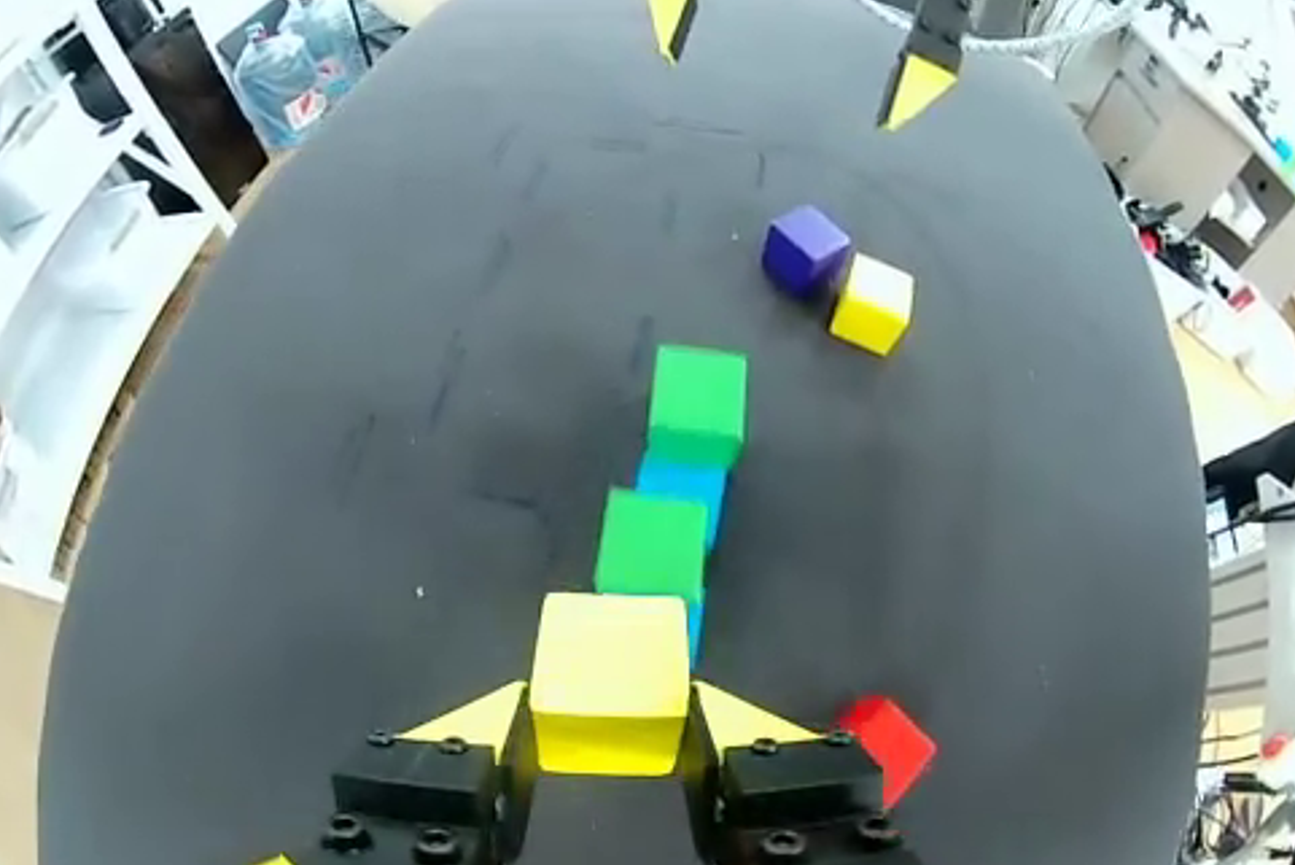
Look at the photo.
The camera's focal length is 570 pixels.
What's the minimum gripper opening that fits around the yellow cube at 609,691? Roughly is fine. Say it as you would aloud.

One inch

What does the green cube at 698,410 measure across? Roughly is fine. Say it as you would aloud.

One inch

Tell me which of the purple cube at 806,249 and the green cube at 698,410 is more distant from the lens.

The purple cube

If you stretched a string from the purple cube at 806,249 straight to the blue cube at 663,478, how long would it be? Roughly is fine. Say it as you would aloud.

Five inches

Could you tell me how far apart the green cube at 698,410 and the yellow cube at 609,691 really are? Roughly is fine. Say it as you would aloud.

Four inches

